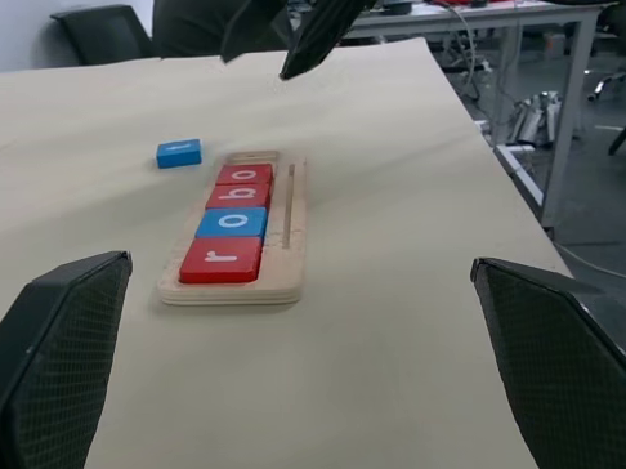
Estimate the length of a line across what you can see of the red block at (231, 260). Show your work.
Actual span ~ 3.5 cm
Edges: (184, 260), (259, 260)
Span in the image = 259 - 184 = 75 px
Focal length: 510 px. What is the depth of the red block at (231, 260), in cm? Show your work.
Depth = focal length * actual span / span in the image = 510 * 3.5 / 75 = 23.8 cm
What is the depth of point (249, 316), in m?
0.222
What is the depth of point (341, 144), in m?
0.387
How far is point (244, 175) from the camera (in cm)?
32.1
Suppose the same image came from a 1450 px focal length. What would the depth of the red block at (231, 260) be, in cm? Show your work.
Depth = focal length * actual span / span in the image = 1450 * 3.5 / 75 = 67.7 cm
